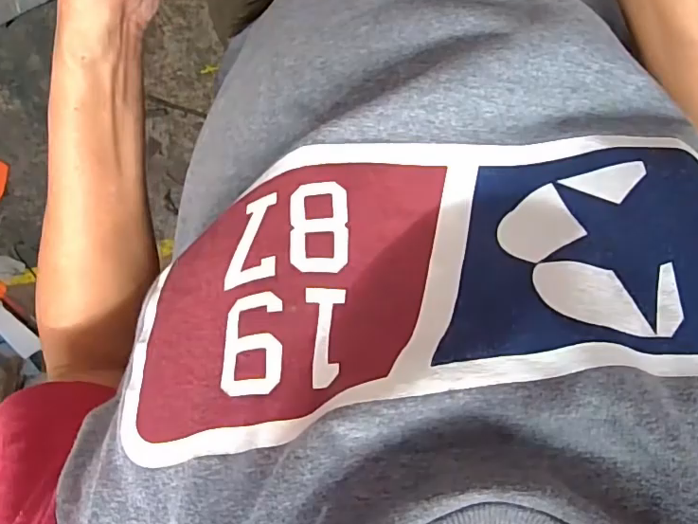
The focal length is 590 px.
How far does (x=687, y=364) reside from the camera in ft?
0.545

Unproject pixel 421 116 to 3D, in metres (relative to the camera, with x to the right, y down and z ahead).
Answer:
(0.028, -0.056, 0.219)

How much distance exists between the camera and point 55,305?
1.105 feet

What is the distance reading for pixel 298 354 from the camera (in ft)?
0.611

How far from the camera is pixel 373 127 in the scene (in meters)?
0.218

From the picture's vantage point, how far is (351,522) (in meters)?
0.156

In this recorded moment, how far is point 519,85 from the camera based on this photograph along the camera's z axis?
0.224 meters

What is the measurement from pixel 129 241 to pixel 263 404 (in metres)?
0.205

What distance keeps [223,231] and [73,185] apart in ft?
0.500

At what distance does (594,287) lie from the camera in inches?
7.17

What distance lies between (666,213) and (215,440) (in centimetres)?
17.8

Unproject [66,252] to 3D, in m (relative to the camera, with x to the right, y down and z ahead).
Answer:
(-0.170, -0.003, 0.325)

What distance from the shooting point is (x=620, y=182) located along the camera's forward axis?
0.209m

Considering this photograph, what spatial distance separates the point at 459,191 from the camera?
0.732 ft

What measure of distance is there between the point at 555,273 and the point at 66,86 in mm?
263

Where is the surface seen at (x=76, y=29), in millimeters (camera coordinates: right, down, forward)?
(-143, -118, 262)
